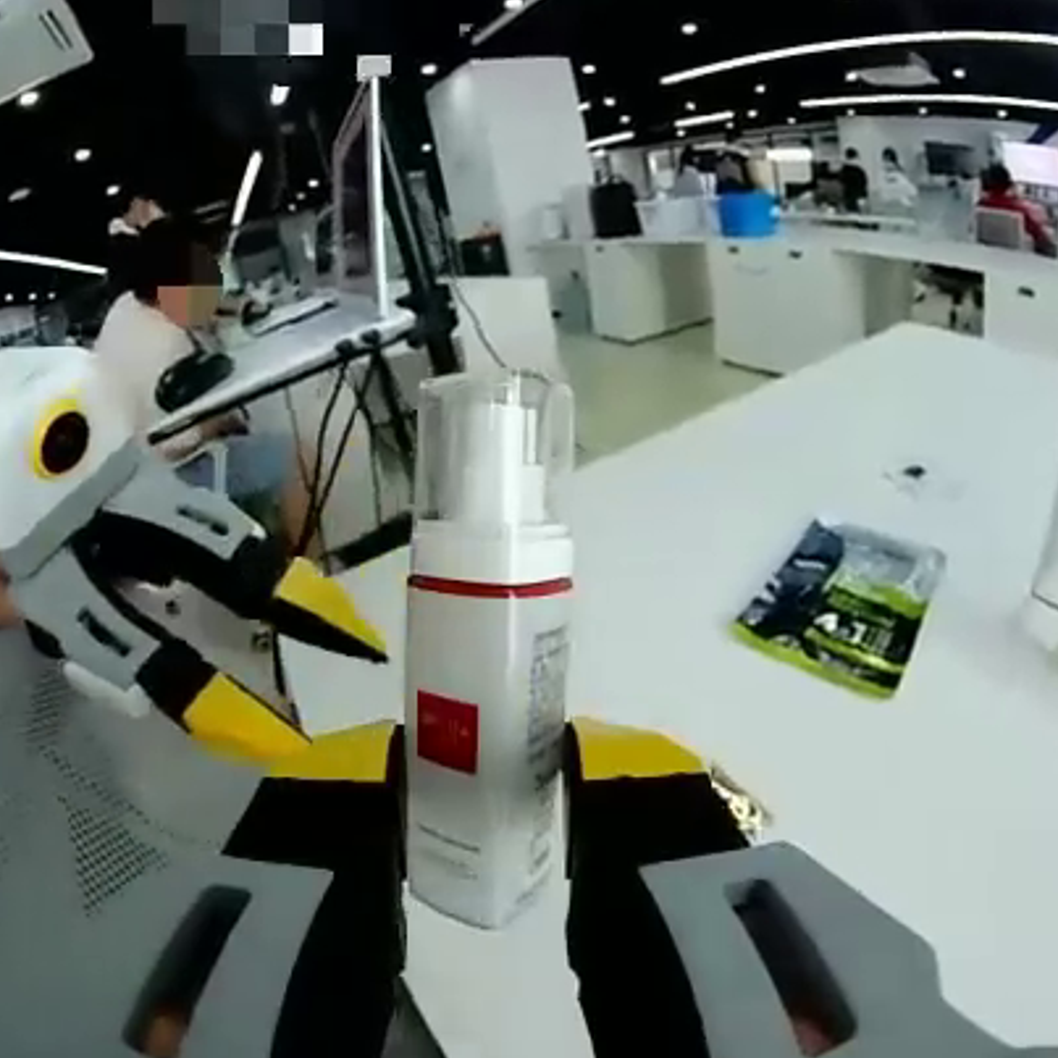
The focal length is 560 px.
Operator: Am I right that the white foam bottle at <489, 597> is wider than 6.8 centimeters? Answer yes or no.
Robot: No.
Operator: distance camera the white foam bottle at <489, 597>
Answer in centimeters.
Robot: Approximately 9.3 centimeters.
